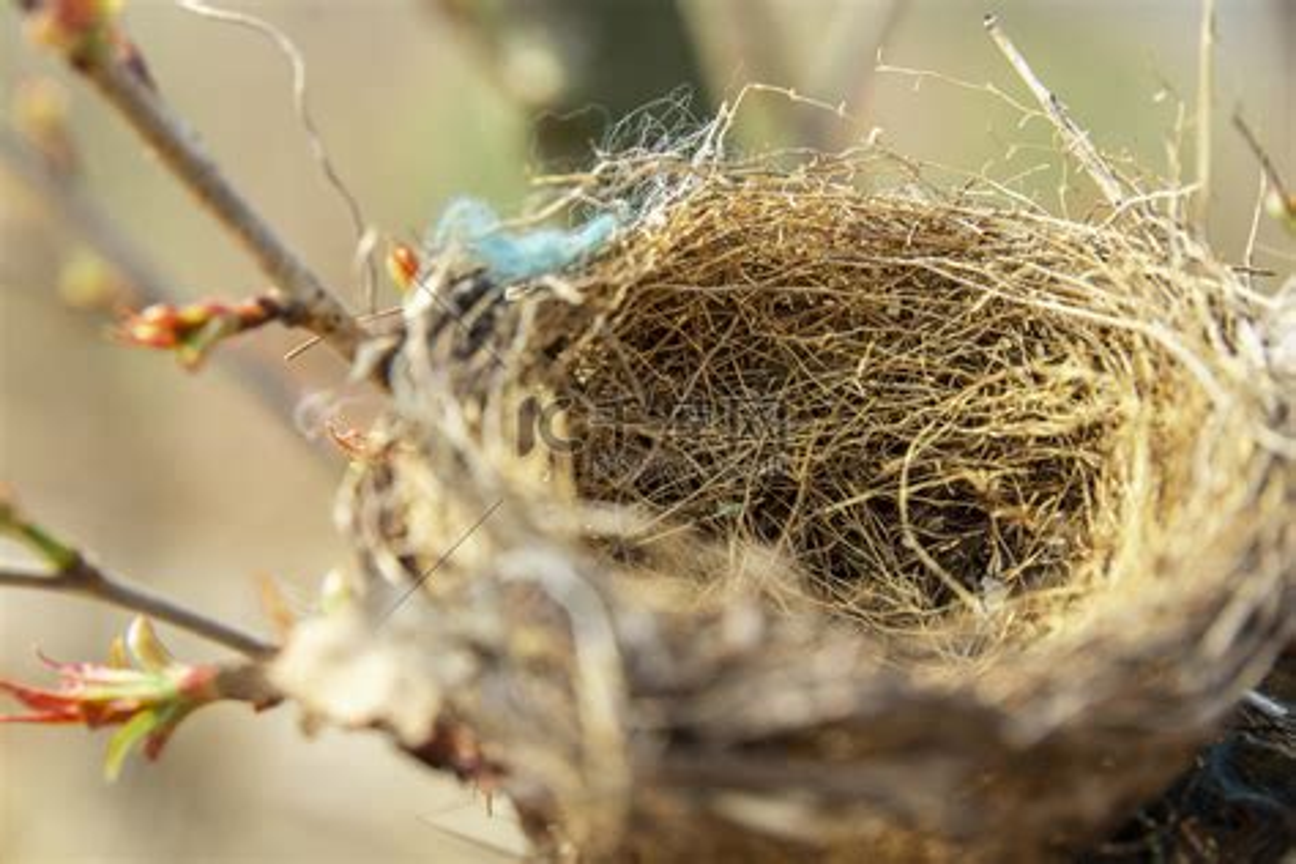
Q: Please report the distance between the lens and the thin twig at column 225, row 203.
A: 30.2 centimeters
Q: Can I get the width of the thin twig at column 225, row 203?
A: 0.4 centimeters
